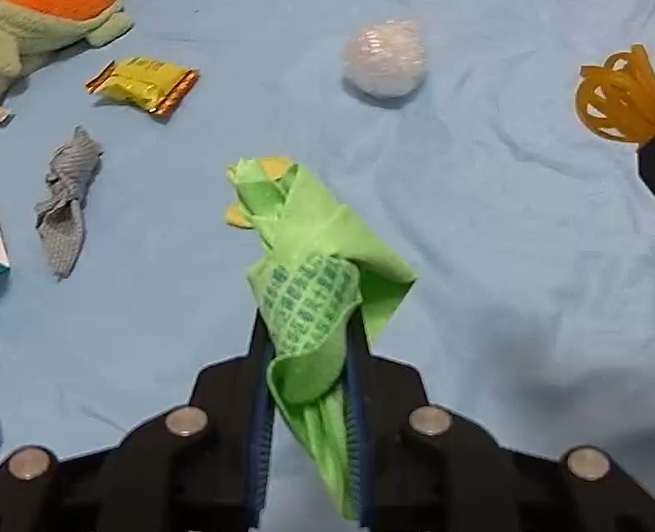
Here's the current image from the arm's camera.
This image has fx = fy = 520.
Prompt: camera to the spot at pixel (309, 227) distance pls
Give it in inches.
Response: The spot at pixel (309, 227) lies at roughly 4.6 inches from the camera.

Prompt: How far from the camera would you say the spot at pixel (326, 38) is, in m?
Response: The spot at pixel (326, 38) appears at a camera distance of 0.468 metres.

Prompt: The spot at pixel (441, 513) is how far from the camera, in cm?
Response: In this image, the depth of the spot at pixel (441, 513) is roughly 6.9 centimetres.

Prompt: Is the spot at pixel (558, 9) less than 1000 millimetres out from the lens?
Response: yes

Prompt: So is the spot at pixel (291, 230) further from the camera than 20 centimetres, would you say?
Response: no

